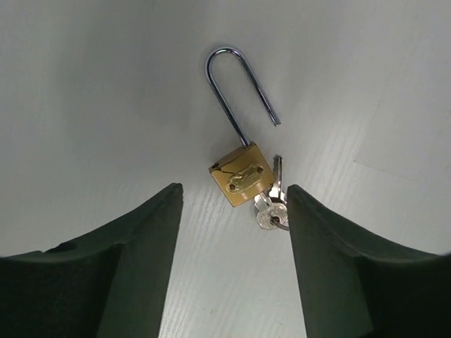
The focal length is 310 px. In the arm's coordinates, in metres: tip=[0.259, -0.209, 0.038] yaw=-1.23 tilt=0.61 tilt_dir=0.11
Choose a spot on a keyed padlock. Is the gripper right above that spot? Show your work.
Keyed padlock: at (243, 174)
Going straight down, the gripper lands at: (228, 180)
Offset right in the picture: about 0.008 m
Offset up in the picture: about 0.004 m
Picture right, in the arm's axes = (cos(yaw), sin(yaw)) = (cos(-1.23), sin(-1.23)) = (0.334, -0.942)
Picture up, in the arm's axes = (-sin(yaw), cos(yaw)) = (0.942, 0.334)
Move = offset right * picture right + offset up * picture up = 0.008 * (0.334, -0.942) + 0.004 * (0.942, 0.334) = (0.006, -0.006) m
Target = tip + move = (0.259, -0.209) + (0.006, -0.006) = (0.265, -0.215) m
Distance to move = sqrt(0.006^2 + (-0.006)^2) = 0.008 m
Lined up (within 0.02 m)? 0.008 < 0.02, so yes
